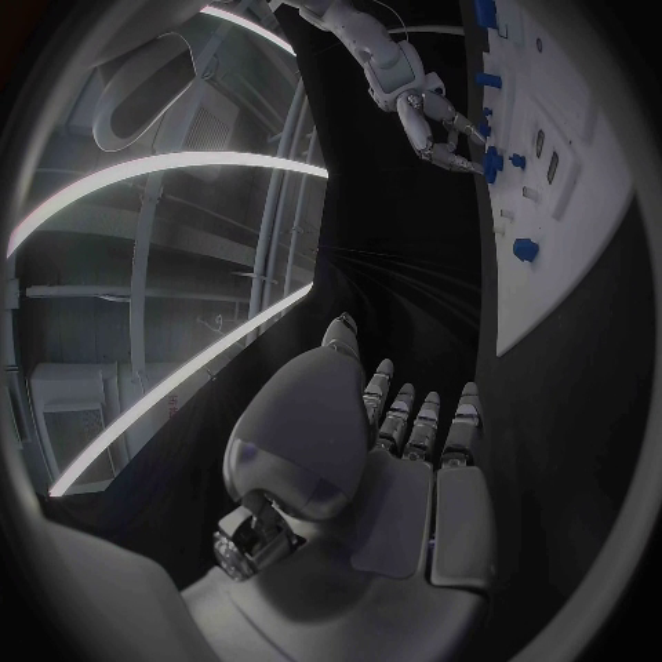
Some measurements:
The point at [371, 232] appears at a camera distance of 123 centimetres.
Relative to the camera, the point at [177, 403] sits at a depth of 158 centimetres.
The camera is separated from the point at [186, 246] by 146 centimetres.
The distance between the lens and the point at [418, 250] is 108 centimetres.
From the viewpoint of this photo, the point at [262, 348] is 101 centimetres away.
